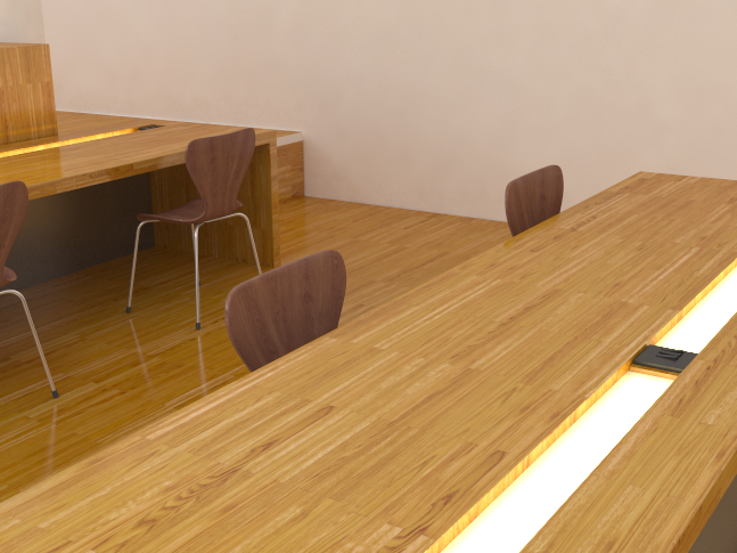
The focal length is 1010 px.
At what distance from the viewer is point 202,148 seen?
3.58 m

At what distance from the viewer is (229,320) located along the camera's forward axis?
185 cm

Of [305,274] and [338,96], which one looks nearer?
[305,274]

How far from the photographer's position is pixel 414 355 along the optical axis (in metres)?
1.79

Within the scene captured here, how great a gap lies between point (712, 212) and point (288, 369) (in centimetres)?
155

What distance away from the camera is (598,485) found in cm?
134

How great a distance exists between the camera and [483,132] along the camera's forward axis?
17.0ft

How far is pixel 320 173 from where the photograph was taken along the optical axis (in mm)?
5808

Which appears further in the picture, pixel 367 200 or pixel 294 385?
pixel 367 200

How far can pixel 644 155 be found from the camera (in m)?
4.78

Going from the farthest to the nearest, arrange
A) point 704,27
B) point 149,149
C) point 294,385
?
point 704,27 → point 149,149 → point 294,385

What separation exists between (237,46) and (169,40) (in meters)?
0.54

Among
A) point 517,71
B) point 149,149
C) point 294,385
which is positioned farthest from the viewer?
point 517,71

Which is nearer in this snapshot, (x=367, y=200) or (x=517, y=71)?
(x=517, y=71)

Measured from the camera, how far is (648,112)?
15.5ft

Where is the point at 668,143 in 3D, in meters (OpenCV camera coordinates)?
(1.37, -0.61, 4.71)

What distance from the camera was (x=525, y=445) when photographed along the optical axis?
145 centimetres

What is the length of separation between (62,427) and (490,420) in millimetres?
1762

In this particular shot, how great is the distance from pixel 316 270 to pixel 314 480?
0.79 meters

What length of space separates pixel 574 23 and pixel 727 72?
735mm

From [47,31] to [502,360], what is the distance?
580 cm

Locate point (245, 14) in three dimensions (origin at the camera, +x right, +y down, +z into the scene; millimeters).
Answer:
(-711, -1510, 5812)

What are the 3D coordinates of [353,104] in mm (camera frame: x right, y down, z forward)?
(-83, -946, 5568)
